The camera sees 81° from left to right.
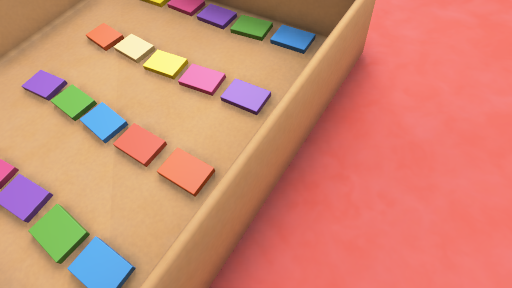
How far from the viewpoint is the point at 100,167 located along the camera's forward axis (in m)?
0.392

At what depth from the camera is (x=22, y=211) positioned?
0.359 meters

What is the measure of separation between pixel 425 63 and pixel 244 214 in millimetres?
347

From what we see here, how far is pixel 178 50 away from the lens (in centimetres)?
50.0

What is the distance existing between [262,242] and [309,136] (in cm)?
14.7

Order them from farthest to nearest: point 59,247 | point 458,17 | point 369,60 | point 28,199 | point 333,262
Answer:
point 458,17
point 369,60
point 28,199
point 59,247
point 333,262

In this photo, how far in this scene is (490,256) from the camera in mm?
298

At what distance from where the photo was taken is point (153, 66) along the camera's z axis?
1.549 ft

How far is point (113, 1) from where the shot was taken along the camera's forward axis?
1.971ft

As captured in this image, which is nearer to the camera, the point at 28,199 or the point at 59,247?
the point at 59,247

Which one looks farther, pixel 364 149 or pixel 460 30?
pixel 460 30

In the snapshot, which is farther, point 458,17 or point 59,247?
point 458,17

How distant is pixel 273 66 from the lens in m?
0.458

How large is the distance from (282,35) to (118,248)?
1.230 ft

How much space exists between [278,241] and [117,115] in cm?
28.0

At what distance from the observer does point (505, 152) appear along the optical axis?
35.4 cm

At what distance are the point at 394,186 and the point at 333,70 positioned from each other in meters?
0.151

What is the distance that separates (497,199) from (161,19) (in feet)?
1.853

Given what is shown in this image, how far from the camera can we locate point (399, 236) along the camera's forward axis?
12.46 inches

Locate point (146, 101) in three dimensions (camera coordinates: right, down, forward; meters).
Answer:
(-0.161, -0.062, 0.446)

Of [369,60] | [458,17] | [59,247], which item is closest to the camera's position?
[59,247]

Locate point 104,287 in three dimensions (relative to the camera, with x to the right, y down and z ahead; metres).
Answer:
(-0.151, 0.143, 0.303)

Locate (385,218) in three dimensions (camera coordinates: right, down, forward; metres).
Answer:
(0.140, 0.080, 0.328)
